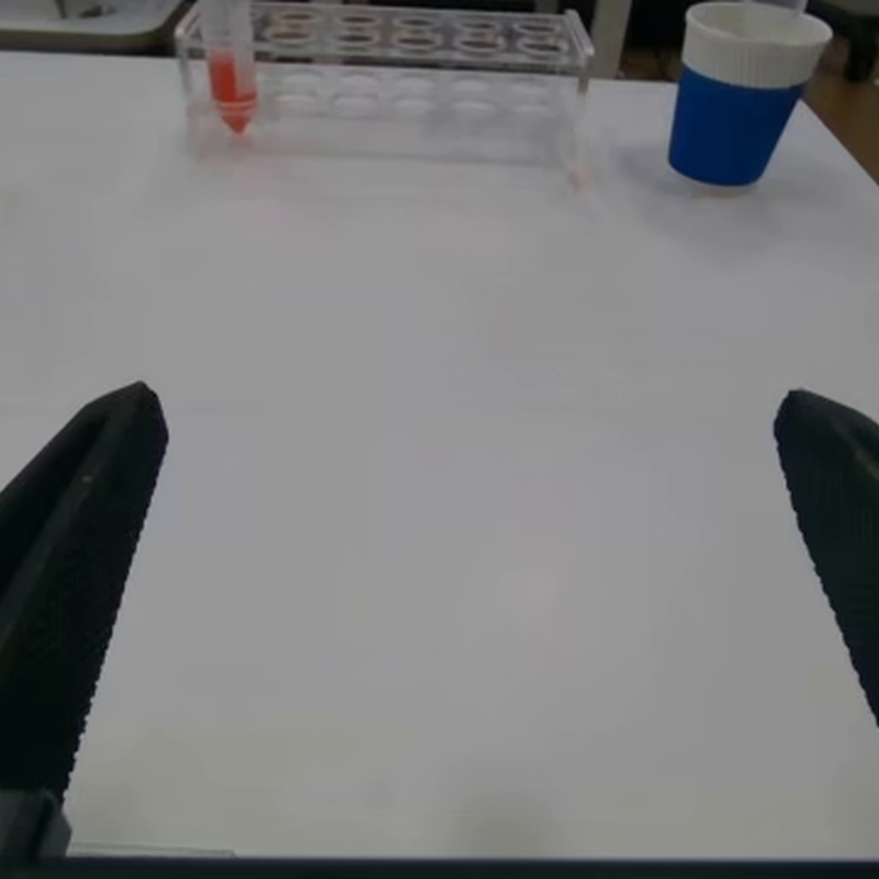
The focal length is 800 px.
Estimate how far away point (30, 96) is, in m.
0.56
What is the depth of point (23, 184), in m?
0.47
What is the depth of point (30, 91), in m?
0.57
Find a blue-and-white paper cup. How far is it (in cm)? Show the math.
Position in the image: (755, 45)
Edge pixels: (680, 86), (796, 102)
Size in the image = sqrt((796 - 680)^2 + (102 - 86)^2) = 117 px
Actual size: about 6.5 cm
Depth = focal length * actual size / size in the image = 800 * 6.5 / 117 = 44.4 cm
